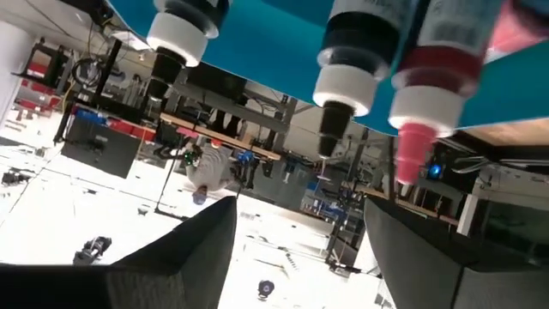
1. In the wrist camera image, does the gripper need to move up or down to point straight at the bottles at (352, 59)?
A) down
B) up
B
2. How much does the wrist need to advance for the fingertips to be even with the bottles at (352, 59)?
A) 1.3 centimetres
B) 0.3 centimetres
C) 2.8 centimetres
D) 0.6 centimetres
C
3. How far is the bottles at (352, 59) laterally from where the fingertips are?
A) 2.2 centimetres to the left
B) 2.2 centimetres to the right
B
